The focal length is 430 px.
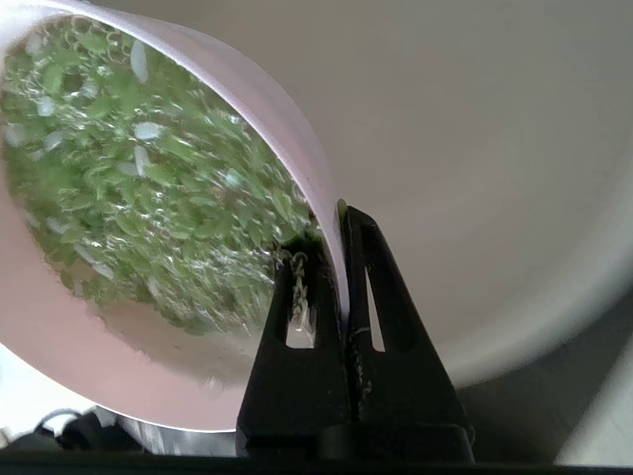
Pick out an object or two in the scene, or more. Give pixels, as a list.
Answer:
- pot (495, 164)

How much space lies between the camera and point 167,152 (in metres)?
0.14

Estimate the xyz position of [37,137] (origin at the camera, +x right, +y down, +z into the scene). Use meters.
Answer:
(-0.106, -0.038, 0.155)

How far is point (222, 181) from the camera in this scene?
144 mm

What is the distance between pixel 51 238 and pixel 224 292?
0.08 metres

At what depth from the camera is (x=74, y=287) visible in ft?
0.60

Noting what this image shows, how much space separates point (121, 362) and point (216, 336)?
0.04 metres

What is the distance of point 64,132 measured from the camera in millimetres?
152

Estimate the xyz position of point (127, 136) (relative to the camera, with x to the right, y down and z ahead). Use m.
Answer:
(-0.067, -0.036, 0.147)

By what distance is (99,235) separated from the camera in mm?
172

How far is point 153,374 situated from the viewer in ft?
0.58

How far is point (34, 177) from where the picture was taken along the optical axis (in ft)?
0.54

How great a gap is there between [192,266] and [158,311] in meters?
0.04

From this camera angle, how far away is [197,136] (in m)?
0.14

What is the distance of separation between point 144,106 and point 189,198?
3.5 centimetres
